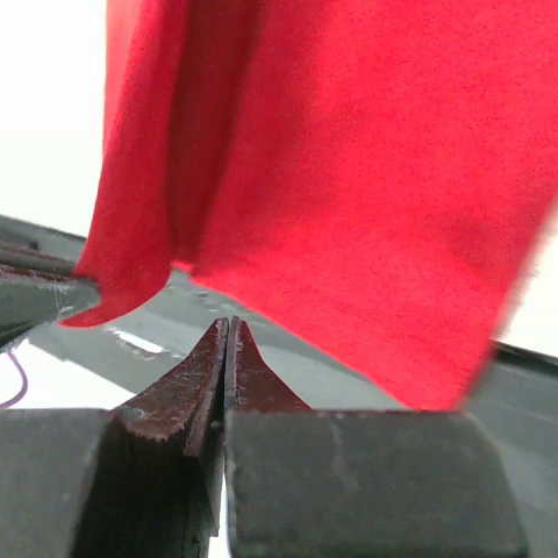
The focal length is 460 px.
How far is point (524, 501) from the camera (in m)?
0.199
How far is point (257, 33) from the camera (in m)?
0.204
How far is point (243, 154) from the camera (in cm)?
22.9
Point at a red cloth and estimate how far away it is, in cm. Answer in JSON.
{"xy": [351, 165], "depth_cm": 20.0}
